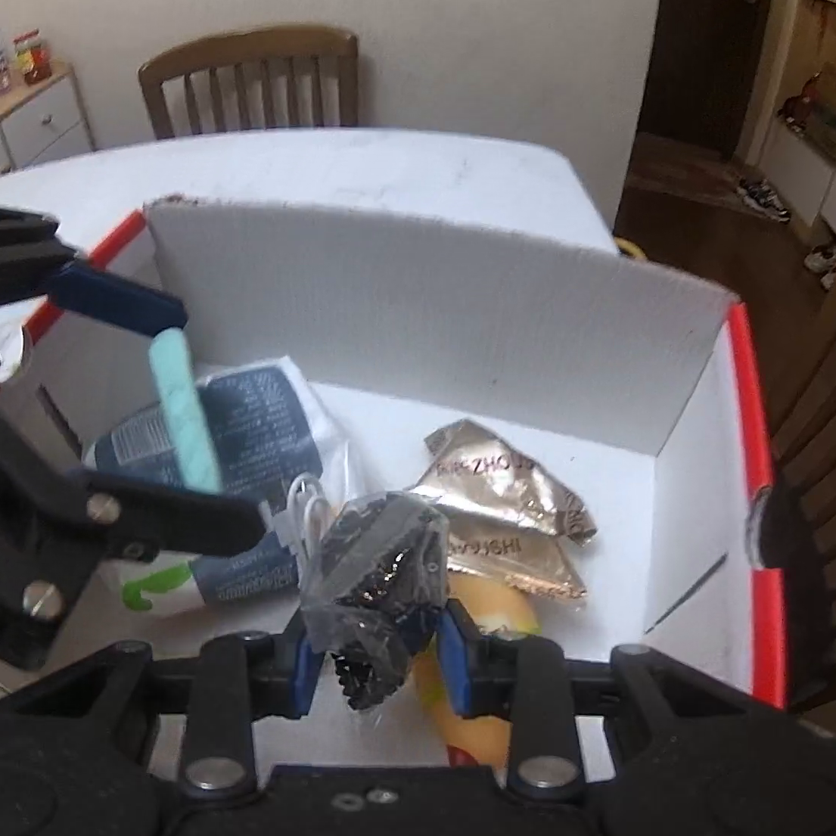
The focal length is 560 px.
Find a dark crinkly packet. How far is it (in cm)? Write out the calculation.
Position in the image: (373, 595)
Endpoints: (309, 571), (437, 623)
Size in the image = √((437 - 309)² + (623 - 571)²) = 138 px
Real size ≈ 3.3 cm
Distance = focal length · real size / size in the image = 560 · 3.3 / 138 = 13.4 cm
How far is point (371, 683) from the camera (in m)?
0.130
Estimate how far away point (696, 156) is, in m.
2.149
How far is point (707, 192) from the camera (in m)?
1.942
